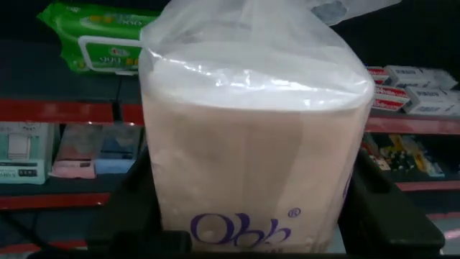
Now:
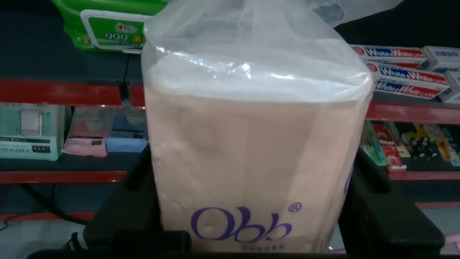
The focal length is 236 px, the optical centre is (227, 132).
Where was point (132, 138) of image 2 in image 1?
[121, 159]
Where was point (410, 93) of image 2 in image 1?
[377, 106]
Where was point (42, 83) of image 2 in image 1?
[38, 102]
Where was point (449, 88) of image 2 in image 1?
[410, 101]
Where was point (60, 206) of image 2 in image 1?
[43, 236]
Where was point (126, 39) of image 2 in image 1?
[119, 62]
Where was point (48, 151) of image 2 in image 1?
[35, 174]
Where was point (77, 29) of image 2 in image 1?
[74, 54]
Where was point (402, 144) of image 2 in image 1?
[382, 158]
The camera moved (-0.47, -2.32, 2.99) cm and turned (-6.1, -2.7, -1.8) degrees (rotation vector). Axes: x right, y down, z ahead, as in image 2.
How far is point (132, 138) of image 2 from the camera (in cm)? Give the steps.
Same point in image 1: (121, 159)
Lens distortion: small
With the camera's turn undone = (121, 159) rotated by (6.1, 2.7, 1.8) degrees = (134, 130)
Disparity in y = 130 - 138 = -8 px, too small to triangulate
Depth by eye ≈ 73.6 cm
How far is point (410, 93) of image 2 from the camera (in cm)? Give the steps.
Same point in image 1: (377, 106)
Lens distortion: small
With the camera's turn undone = (377, 106) rotated by (6.1, 2.7, 1.8) degrees = (397, 84)
Disparity in x = 397 - 410 = -13 px
Pixels from centre = 397 - 227 = 170 px
Depth = (focal length * move right - pixels from centre * move ahead) / disparity = (236 * (-0.47) - 170 * 2.99) / (-13) = (-110.92 - 508.3) / (-13) = -619.22 / (-13) = 47.6 cm
